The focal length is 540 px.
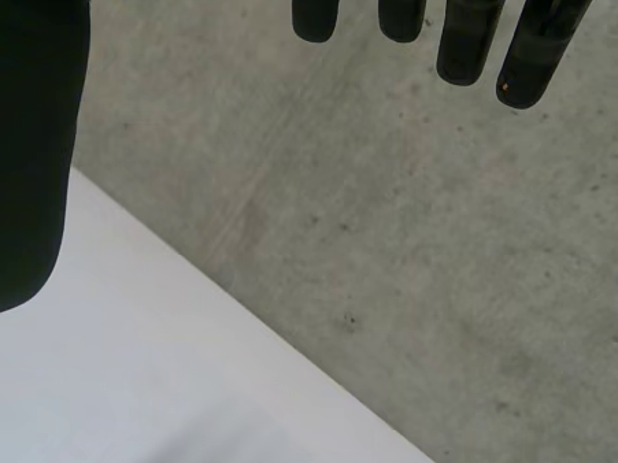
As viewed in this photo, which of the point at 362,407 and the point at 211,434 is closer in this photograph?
the point at 211,434

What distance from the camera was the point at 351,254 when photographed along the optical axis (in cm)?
68.4

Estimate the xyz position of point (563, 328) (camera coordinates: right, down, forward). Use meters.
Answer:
(0.289, 0.110, 0.618)

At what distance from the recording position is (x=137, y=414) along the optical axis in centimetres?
47.5

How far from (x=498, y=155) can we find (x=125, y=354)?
1.511ft

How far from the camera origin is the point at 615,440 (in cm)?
61.1

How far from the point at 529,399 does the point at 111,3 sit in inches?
30.11

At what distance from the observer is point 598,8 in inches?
23.11

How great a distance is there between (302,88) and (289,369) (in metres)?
0.352

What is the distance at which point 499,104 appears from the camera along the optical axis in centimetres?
62.3

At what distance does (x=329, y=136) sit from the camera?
68.3 centimetres

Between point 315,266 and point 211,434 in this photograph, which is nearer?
point 211,434

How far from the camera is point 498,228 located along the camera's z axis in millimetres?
631

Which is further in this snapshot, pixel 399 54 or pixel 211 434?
pixel 399 54

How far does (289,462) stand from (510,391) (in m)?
0.279

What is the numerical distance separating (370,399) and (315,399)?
0.087 meters

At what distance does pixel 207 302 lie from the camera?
2.237 ft

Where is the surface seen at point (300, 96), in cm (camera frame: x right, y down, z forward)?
(-1.1, -17.3, 69.0)

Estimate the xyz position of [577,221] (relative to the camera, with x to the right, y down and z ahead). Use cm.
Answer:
(29.9, -1.1, 60.7)

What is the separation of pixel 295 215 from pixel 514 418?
1.180 ft

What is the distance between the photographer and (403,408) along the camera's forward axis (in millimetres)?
678
